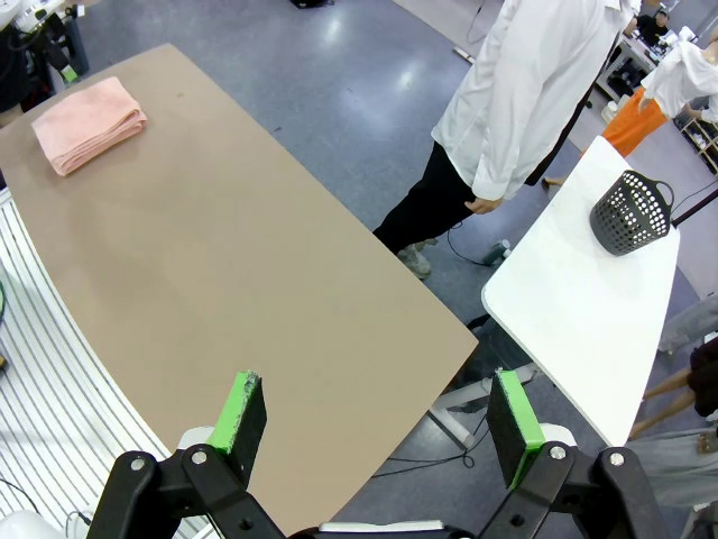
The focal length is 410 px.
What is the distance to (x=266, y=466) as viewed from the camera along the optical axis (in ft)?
2.040

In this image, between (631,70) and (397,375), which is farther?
(631,70)

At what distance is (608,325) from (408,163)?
4.986ft

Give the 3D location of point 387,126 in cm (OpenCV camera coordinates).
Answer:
(16.3, -90.1, 231.9)

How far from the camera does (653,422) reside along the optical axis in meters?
1.754

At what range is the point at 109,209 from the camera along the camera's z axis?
2.376 feet

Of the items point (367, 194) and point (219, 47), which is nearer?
point (367, 194)

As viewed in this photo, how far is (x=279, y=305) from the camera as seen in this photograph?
0.750 m

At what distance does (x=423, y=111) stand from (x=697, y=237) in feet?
10.483

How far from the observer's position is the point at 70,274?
2.119 ft

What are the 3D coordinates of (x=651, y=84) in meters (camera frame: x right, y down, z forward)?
(1.663, -1.095, 1.699)

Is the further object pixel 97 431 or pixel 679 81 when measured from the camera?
pixel 679 81

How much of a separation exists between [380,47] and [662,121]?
2050mm

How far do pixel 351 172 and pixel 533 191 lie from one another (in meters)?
1.275

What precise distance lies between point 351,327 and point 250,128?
1.755 ft

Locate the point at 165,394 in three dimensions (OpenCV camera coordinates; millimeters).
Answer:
(-335, 203, 622)

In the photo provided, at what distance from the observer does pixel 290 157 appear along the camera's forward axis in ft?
2.963

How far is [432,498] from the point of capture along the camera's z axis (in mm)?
1541

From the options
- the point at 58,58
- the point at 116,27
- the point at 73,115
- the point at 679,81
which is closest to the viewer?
the point at 58,58

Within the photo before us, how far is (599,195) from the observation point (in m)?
1.257

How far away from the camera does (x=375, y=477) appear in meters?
1.525

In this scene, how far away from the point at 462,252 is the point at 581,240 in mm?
989

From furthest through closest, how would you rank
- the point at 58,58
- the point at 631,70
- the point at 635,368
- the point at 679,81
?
the point at 631,70 → the point at 679,81 → the point at 635,368 → the point at 58,58
